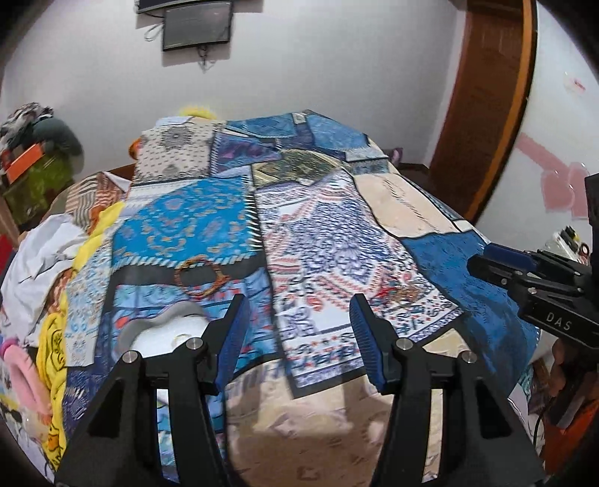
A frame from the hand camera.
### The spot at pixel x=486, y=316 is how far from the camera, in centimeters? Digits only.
16.8

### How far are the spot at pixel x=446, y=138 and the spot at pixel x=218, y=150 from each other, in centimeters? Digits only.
204.3

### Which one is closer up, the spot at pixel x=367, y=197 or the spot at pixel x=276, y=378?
spot at pixel x=276, y=378

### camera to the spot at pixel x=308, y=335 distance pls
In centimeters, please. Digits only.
17.6

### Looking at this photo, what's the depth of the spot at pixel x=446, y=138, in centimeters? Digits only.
166.2

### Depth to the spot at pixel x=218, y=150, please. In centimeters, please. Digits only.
59.2

